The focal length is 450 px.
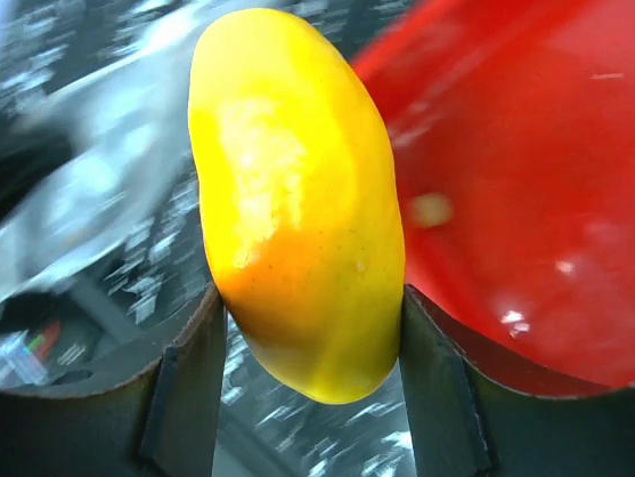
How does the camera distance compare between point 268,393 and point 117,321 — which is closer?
point 268,393

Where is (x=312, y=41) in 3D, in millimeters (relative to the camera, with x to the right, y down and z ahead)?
(-1, -51, 115)

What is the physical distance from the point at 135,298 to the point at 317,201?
0.412m

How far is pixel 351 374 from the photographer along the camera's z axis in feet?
0.428

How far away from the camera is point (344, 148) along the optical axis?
10.9 cm

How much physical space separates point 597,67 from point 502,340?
190 mm

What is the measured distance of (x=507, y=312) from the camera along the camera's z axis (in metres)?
0.307

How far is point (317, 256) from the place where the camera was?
0.112 metres

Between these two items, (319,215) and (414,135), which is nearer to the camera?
(319,215)

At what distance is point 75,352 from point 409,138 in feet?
1.419

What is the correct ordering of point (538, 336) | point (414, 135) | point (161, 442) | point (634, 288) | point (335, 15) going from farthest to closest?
point (335, 15)
point (414, 135)
point (538, 336)
point (634, 288)
point (161, 442)

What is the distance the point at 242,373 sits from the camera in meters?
0.408

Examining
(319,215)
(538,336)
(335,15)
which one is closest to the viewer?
(319,215)

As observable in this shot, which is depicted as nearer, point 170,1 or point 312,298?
point 312,298

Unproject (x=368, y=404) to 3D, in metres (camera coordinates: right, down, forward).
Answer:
(0.041, 0.132, 0.355)

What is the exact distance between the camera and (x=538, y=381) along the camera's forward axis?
0.067 metres

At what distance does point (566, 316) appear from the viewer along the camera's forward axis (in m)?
0.292

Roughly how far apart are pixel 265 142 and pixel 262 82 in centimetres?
1.5

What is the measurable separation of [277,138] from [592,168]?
10.13 inches

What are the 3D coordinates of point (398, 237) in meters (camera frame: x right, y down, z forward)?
(0.023, 0.000, 0.127)

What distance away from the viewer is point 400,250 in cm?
12.8

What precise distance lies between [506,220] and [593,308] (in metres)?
0.077

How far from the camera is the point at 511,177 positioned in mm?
305
